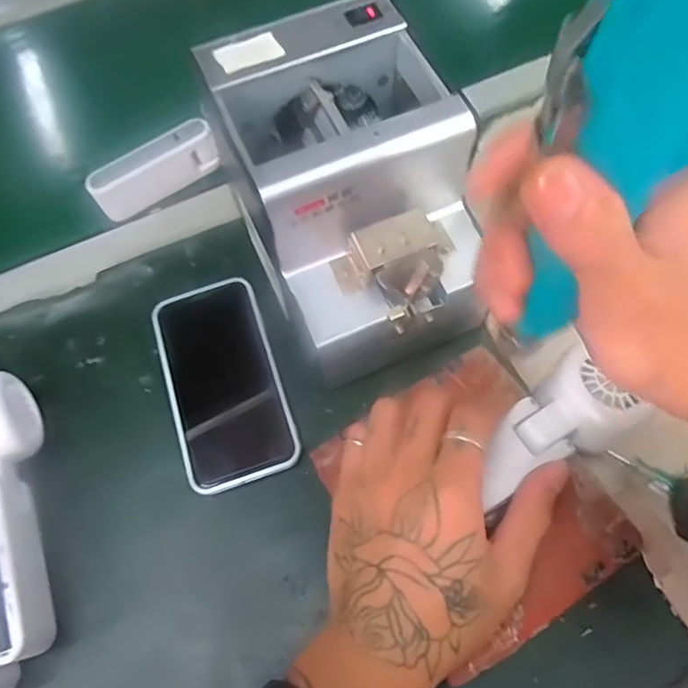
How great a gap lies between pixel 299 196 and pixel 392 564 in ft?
0.61

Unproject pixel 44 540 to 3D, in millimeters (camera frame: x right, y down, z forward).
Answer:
(-186, 122, 358)

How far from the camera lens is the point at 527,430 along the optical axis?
323 millimetres

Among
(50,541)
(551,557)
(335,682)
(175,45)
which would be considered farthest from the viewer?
(175,45)

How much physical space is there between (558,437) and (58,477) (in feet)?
1.01

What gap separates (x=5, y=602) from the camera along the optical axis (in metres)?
0.31

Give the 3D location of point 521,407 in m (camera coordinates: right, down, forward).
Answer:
(0.100, 0.036, 0.326)

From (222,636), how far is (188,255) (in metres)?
0.27

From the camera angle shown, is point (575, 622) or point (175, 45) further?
point (175, 45)

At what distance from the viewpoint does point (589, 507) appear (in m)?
0.32

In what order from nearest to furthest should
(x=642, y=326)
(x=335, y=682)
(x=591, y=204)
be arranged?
1. (x=591, y=204)
2. (x=642, y=326)
3. (x=335, y=682)

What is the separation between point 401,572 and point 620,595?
0.16 meters

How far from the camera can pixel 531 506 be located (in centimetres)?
29.2

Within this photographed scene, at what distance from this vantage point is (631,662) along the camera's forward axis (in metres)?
0.32

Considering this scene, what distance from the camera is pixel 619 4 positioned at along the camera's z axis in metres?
0.14

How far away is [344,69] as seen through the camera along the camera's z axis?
1.121ft

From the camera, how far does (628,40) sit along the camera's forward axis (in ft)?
0.48

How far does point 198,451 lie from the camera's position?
0.38 m

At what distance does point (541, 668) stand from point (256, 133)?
35.3 centimetres

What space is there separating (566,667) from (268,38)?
0.39 meters

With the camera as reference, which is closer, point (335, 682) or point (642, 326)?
point (642, 326)

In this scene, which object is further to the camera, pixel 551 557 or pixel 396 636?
pixel 551 557

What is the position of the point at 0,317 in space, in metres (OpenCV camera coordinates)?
(-0.249, -0.019, 0.418)
